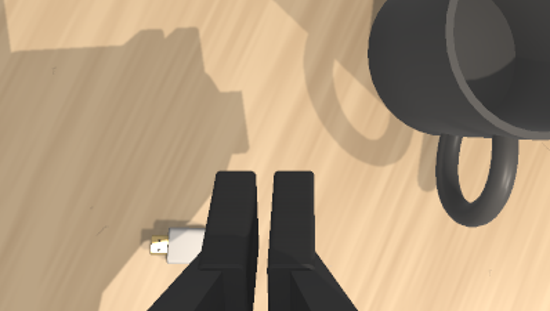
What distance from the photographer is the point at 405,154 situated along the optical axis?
0.347 meters

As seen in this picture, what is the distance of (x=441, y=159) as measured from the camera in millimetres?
326

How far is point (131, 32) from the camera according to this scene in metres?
0.320

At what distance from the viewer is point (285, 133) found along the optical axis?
33.5 centimetres

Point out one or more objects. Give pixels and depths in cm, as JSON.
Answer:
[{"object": "plug", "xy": [178, 245], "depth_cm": 32.1}, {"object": "mug", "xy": [510, 53], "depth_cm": 35.2}]

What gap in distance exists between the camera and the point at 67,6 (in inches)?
12.37

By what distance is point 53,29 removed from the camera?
313mm

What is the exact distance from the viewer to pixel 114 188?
32.2 cm
